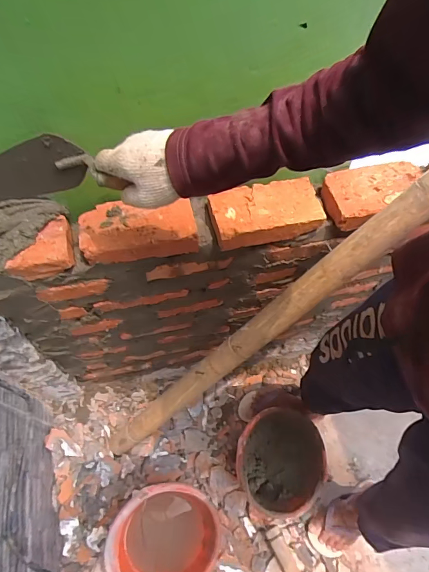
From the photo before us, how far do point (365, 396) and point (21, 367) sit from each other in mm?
724

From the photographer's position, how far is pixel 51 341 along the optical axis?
77.5 centimetres

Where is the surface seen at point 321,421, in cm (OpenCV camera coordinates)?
(32.4, 41.2, 110.4)

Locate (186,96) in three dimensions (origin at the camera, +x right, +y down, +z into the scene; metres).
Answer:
(-0.038, -0.256, 0.491)

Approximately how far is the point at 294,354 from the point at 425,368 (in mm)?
815

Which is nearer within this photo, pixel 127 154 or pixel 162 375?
pixel 127 154

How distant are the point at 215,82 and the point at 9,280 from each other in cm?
42.2

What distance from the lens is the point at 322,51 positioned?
47.3cm

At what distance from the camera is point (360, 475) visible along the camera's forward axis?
1051 mm

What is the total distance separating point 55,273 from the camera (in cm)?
58.8

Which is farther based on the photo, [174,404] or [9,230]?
[174,404]

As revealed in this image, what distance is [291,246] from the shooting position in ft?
2.21

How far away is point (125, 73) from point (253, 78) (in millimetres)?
167

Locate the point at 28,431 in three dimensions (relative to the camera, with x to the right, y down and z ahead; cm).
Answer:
(-44.0, 34.5, 86.0)

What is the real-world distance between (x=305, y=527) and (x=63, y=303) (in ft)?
2.81

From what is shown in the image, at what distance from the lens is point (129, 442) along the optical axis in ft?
3.19

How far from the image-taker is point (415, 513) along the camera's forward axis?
532 millimetres

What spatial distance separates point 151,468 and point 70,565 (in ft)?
0.91

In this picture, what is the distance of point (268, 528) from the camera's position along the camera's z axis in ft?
3.14

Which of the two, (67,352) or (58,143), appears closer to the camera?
(58,143)

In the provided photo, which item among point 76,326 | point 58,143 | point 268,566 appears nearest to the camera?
point 58,143

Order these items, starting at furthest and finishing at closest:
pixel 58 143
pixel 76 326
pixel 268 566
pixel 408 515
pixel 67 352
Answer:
pixel 268 566, pixel 67 352, pixel 76 326, pixel 408 515, pixel 58 143

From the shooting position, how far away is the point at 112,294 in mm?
681
